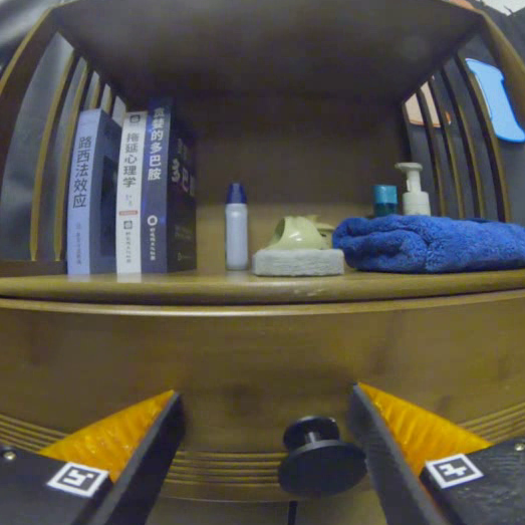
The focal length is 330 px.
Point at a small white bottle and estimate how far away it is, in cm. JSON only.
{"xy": [237, 201], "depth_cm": 47.6}
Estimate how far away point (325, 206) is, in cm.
56.5
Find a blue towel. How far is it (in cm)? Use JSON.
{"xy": [392, 244], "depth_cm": 27.0}
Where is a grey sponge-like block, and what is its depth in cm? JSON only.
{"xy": [303, 261], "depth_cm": 26.6}
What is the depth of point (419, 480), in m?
0.067
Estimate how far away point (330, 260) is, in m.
0.271
